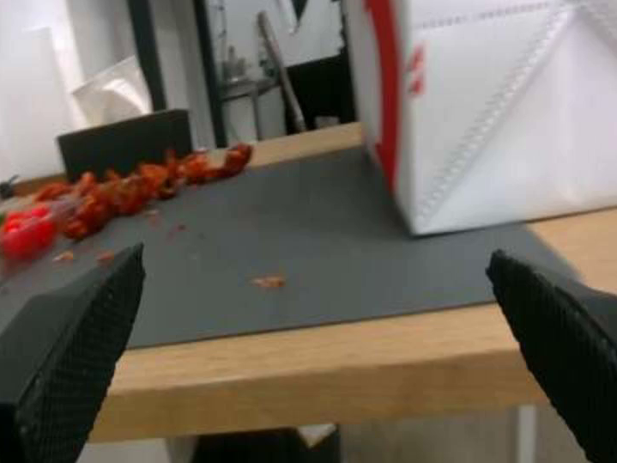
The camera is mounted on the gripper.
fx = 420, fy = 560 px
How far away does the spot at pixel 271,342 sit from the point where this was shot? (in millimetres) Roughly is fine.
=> That's 197 millimetres.
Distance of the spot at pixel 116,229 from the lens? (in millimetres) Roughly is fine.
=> It's roughly 433 millimetres from the lens.
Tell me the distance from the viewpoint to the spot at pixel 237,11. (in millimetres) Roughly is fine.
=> Roughly 2686 millimetres.
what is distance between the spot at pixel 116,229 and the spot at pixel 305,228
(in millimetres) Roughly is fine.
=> I get 230 millimetres.
